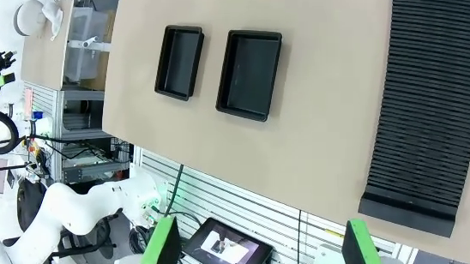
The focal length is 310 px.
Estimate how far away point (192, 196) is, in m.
1.007
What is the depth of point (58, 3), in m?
1.608
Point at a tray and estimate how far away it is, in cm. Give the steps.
Position in the image: (252, 52)
Endpoints: (241, 116), (256, 31)
Apparent size = √((256 - 241)² + (116 - 31)²) = 86 px
Real size ≈ 19.1 cm
Depth = focal length × real size / apparent size = 310 × 19.1 / 86 = 68.8 cm
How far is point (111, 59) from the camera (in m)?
0.999
